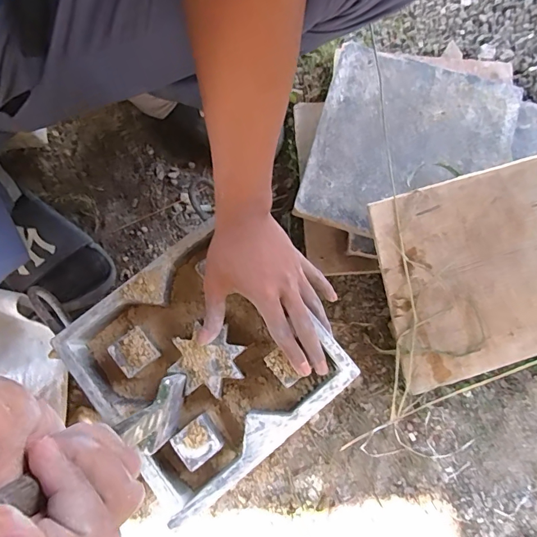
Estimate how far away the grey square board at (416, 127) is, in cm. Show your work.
Edge pixels: (320, 117), (511, 160)
Physical span ≈ 25.3 cm
Apparent span = √((511 - 320)² + (160 - 117)²) = 196 px
Focal length ≈ 420 px
Depth = focal length × physical span / apparent span = 420 × 25.3 / 196 = 54.2 cm
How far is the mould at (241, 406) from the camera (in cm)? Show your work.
Edge pixels: (142, 477), (331, 332)
Physical span ≈ 25.4 cm
Apparent span = √((331 - 142)² + (477 - 332)²) = 238 px
Depth = focal length × physical span / apparent span = 420 × 25.4 / 238 = 44.8 cm
